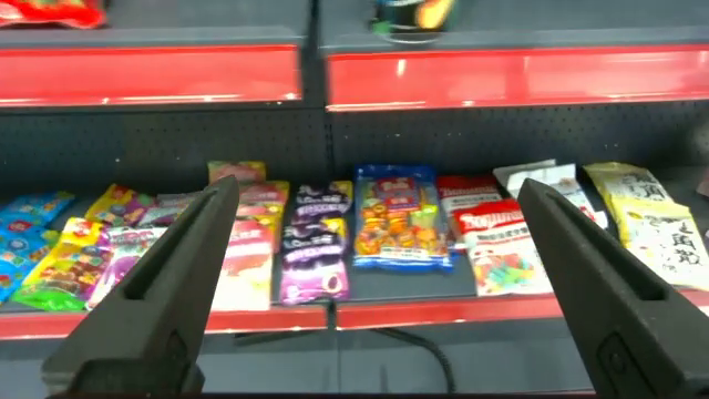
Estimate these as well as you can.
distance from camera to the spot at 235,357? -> 89.1 cm
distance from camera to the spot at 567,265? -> 10.0 cm
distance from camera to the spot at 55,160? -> 70.6 cm
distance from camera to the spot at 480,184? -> 72.8 cm
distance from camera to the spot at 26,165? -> 71.0 cm
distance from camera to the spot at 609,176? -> 74.8 cm
